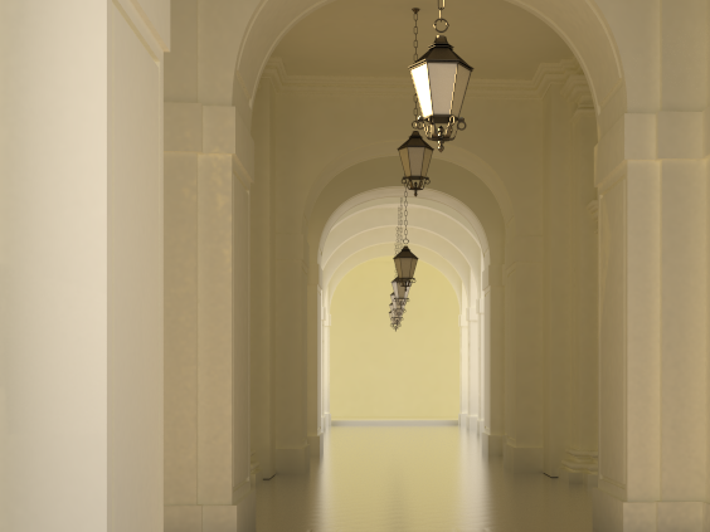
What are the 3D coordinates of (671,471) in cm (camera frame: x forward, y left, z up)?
(971, -288, -186)

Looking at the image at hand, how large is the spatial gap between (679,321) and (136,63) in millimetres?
5647

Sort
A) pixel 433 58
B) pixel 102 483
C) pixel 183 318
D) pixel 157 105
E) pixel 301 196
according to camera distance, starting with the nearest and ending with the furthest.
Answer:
pixel 102 483
pixel 157 105
pixel 433 58
pixel 183 318
pixel 301 196

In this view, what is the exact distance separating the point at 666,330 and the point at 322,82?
33.5 feet

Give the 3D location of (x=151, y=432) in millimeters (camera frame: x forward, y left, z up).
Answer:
(6540, 1188, -979)

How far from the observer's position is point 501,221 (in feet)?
76.1

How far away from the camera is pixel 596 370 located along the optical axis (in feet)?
54.4

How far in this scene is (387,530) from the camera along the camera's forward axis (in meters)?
11.1

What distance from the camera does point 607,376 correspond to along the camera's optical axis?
1082 centimetres

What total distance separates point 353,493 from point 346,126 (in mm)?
6707

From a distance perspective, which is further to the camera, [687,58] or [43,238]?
[687,58]

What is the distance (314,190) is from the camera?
63.4 feet

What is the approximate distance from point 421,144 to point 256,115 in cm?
385

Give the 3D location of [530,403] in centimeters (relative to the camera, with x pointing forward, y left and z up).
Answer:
(1831, -295, -231)

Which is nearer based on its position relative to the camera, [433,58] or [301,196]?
[433,58]

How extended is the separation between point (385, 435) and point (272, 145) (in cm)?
1495

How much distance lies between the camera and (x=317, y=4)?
38.3ft

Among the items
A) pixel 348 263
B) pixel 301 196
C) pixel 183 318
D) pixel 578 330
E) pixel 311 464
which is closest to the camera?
pixel 183 318

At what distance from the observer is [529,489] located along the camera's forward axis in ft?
50.0

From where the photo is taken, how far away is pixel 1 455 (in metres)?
5.50

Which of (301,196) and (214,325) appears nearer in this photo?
(214,325)

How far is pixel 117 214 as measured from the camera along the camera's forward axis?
5833 mm

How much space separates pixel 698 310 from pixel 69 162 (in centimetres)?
624
